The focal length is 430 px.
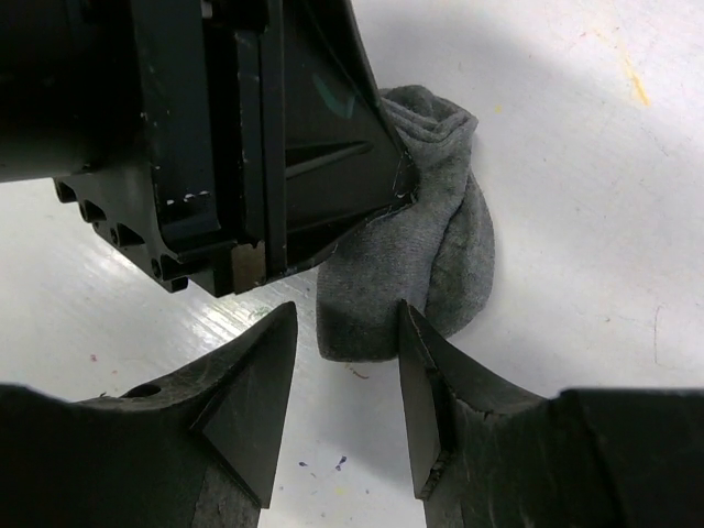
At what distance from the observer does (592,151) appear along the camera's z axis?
0.171 metres

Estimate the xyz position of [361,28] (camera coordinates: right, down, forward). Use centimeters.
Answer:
(0.0, -9.9, 18.2)

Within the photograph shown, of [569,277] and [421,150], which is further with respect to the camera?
[569,277]

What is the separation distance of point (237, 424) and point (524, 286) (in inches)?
5.01

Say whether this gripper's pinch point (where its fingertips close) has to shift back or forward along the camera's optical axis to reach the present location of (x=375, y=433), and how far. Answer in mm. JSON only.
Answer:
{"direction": "forward", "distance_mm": 25}

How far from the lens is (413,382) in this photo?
106 millimetres

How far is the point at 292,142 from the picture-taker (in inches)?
3.91

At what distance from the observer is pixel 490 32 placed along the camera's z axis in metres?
0.177

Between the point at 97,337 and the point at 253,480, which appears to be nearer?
the point at 253,480

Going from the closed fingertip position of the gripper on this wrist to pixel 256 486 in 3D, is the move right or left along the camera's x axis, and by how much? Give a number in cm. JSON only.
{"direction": "left", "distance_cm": 1.8}

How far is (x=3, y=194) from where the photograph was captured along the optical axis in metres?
0.193

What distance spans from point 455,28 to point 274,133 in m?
0.135

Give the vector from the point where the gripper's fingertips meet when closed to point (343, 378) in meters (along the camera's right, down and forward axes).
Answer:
(-0.002, 0.029, 0.027)

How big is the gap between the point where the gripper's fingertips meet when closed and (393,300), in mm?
17

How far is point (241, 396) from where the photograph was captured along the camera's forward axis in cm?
8.4

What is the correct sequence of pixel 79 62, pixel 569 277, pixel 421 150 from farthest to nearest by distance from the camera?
pixel 569 277 > pixel 421 150 > pixel 79 62

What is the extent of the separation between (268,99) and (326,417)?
0.445ft

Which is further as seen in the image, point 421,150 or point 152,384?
point 421,150

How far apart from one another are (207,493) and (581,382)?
0.149 metres

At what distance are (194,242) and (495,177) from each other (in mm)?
135

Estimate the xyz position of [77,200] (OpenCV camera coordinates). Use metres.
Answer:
(-0.068, -0.015, 0.103)

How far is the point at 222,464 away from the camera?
0.074m

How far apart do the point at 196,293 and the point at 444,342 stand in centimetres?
11.9

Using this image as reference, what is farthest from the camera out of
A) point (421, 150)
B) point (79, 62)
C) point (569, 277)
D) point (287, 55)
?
point (569, 277)

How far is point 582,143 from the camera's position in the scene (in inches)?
6.75

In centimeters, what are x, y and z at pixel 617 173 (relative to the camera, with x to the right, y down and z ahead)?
(10.2, -3.5, 17.0)

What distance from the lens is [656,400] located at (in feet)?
0.109
